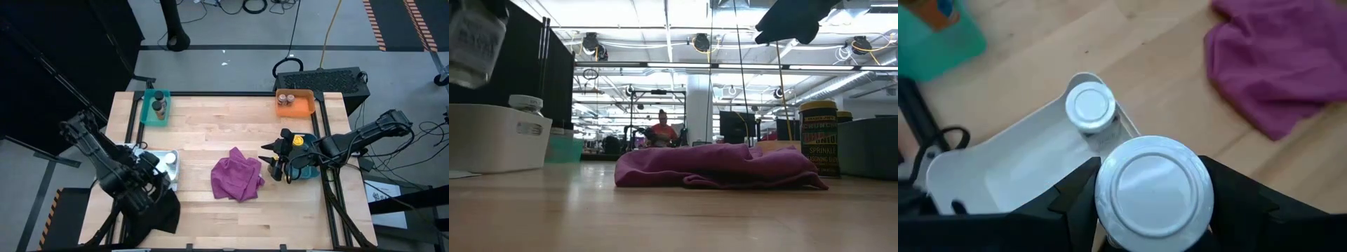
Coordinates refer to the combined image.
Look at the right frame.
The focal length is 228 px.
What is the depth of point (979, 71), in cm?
32.2
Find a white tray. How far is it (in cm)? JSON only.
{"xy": [1003, 174], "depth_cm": 29.3}
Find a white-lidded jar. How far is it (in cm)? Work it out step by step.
Position in the image: (1154, 186)
Opposite edges: (1095, 193), (1212, 193)
Size in pixels = 1212 - 1095 = 117 px
Real size ≈ 4.2 cm
Distance from the camera = focal length × real size / size in pixels = 228 × 4.2 / 117 = 8.2 cm
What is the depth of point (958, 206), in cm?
22.9
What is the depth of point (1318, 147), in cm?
31.9
